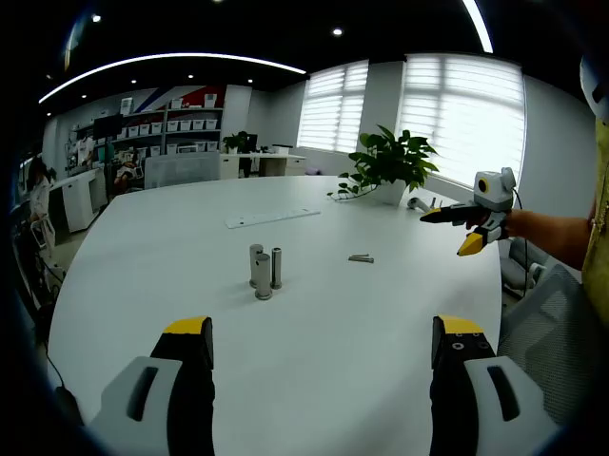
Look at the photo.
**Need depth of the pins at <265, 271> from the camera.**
approximately 0.25 metres

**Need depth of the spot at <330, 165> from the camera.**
approximately 3.53 metres

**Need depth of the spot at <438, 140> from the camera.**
approximately 1.98 metres

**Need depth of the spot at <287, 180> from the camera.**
approximately 1.10 metres

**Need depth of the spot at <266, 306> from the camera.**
approximately 0.25 metres

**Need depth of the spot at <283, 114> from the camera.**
approximately 4.44 metres

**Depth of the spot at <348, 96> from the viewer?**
approximately 2.94 metres

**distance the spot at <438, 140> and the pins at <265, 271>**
approximately 2.60 metres

